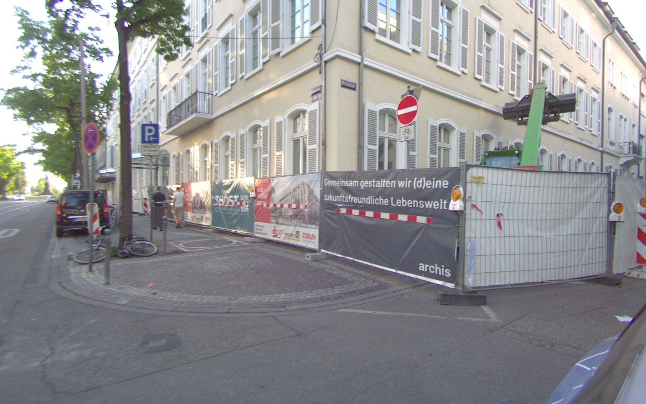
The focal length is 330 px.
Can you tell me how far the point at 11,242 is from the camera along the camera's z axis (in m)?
10.9

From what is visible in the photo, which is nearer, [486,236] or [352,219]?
[486,236]

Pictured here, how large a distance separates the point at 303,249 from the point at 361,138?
3.14m

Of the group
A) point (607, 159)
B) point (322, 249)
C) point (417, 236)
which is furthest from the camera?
point (607, 159)

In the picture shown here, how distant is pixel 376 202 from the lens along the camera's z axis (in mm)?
6337

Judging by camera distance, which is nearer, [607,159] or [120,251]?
[120,251]

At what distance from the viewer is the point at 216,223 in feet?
42.3

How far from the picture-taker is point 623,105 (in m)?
25.5

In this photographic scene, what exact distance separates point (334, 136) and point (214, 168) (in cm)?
823

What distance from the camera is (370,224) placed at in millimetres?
6465

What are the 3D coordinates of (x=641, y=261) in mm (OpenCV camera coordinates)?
(6619, 1246, 6856)

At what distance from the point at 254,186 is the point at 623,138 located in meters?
29.8

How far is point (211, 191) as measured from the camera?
13219 mm

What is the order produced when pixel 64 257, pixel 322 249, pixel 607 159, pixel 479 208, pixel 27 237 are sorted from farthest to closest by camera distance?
pixel 607 159, pixel 27 237, pixel 64 257, pixel 322 249, pixel 479 208

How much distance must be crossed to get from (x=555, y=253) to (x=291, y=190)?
5.85 m

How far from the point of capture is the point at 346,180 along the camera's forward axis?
23.1 ft

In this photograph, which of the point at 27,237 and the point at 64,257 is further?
the point at 27,237

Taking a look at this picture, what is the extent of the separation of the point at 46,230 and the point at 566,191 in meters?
18.7

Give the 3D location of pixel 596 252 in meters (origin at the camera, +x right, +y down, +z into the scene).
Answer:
(4.94, 0.92, 5.94)

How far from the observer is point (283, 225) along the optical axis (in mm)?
9206

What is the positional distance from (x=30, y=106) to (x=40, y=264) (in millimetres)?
18236

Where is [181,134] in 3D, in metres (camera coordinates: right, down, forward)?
(-7.81, -3.49, 18.99)

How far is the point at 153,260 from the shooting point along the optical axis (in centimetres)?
770
